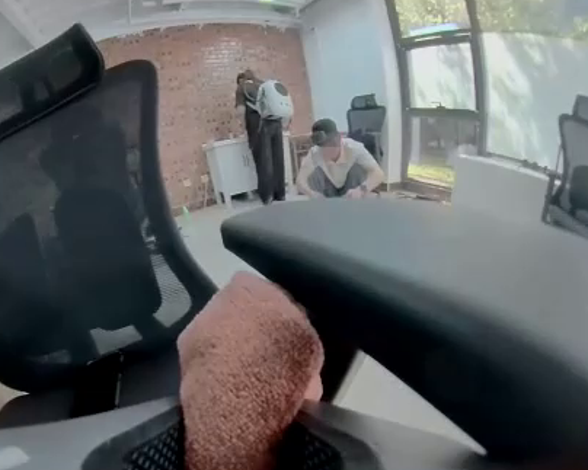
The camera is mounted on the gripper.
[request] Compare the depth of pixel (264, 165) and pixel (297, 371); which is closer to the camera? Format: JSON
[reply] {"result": "pixel (297, 371)"}
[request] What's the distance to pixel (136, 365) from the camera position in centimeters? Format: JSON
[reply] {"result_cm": 23.2}
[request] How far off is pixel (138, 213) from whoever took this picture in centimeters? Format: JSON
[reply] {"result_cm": 28.1}
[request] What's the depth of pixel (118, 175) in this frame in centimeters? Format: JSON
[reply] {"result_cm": 27.9}
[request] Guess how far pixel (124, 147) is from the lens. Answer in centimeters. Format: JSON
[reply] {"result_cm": 28.9}
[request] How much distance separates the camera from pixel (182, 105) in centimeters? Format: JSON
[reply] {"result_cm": 231.9}
